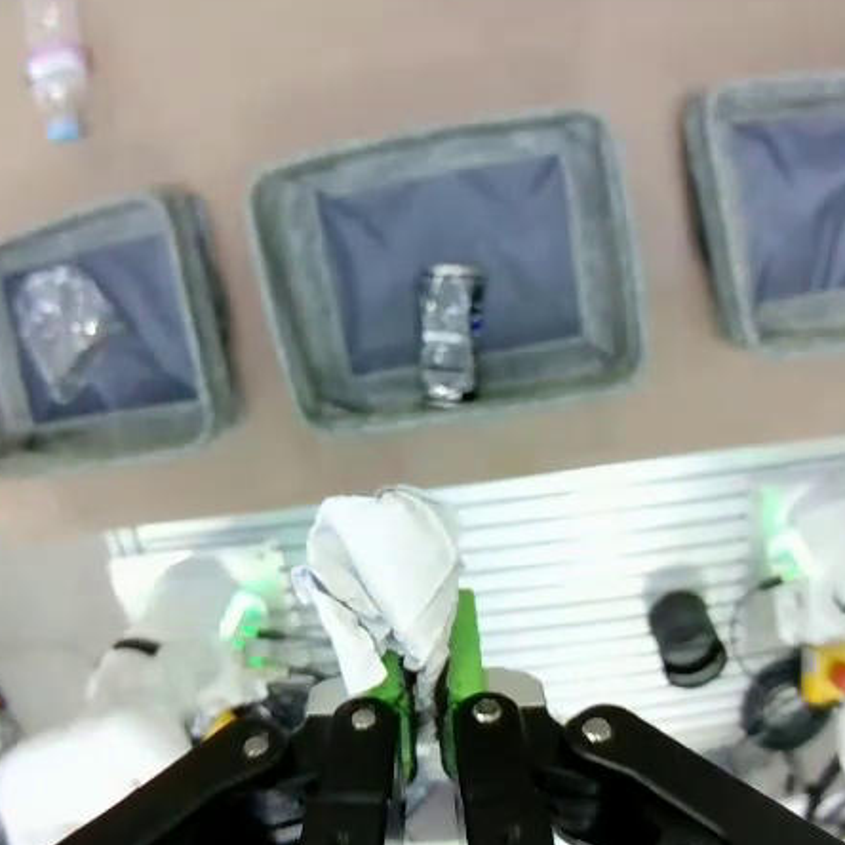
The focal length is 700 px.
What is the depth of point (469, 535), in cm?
82.0
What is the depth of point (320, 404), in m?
0.59
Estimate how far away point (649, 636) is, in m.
0.85
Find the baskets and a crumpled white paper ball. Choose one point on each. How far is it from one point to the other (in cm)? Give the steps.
Baskets: pixel (356, 391), depth ≈ 61.9 cm
Crumpled white paper ball: pixel (385, 583), depth ≈ 13.0 cm
Gap across the image ≈ 9.5 cm
Depth gap = 61.9 - 13.0 = 48.9 cm
Total distance = √(gap across the image² + depth gap²) = √(9.5² + 48.9²) = 49.8 cm
